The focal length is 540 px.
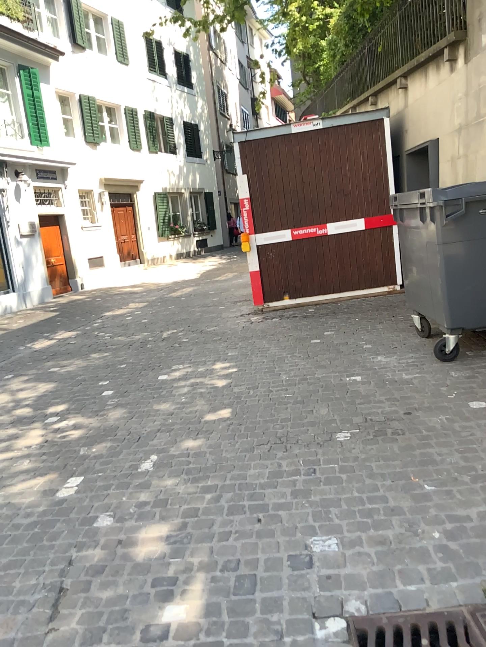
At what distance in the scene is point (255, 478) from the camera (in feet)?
9.09

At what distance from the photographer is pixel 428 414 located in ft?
10.8

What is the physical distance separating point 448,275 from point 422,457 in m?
1.72

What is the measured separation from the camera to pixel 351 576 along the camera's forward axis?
1.97 m

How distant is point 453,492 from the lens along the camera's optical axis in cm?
241

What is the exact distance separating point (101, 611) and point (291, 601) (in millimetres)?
678

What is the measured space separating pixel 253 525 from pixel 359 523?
46 centimetres

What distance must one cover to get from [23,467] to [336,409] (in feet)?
6.63

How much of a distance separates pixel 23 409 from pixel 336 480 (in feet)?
9.88

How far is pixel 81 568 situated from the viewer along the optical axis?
2188mm

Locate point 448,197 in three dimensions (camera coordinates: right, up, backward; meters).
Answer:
(1.47, 0.90, -3.88)

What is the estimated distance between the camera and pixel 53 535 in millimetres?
2471

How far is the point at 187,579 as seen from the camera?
2.05 meters

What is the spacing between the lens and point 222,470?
290 centimetres

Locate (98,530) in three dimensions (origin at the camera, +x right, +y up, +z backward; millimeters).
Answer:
(-662, -955, -2455)

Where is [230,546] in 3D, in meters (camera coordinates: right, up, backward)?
(-0.06, -0.93, -2.22)

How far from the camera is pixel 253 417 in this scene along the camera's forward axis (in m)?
3.65

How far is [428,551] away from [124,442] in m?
2.07
